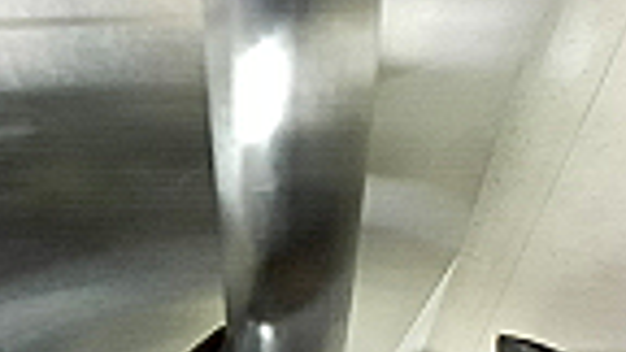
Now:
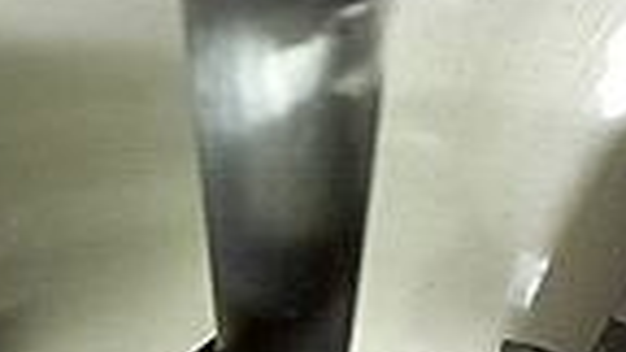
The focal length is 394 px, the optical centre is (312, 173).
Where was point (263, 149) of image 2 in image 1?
moved
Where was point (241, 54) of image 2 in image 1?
moved
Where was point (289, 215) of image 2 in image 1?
moved
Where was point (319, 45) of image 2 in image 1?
moved
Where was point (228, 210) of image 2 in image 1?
on the gripper
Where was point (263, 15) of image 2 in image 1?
moved
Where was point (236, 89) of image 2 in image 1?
moved
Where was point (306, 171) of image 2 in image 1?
moved
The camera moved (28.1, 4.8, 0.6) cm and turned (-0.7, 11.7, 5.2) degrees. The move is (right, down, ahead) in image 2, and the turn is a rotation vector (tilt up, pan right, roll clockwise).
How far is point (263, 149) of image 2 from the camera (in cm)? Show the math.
Same point in image 1: it moved, so can't triangulate
Depth ~ 8.0 cm
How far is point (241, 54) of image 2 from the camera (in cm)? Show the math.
Same point in image 1: it moved, so can't triangulate
Depth ~ 7.6 cm
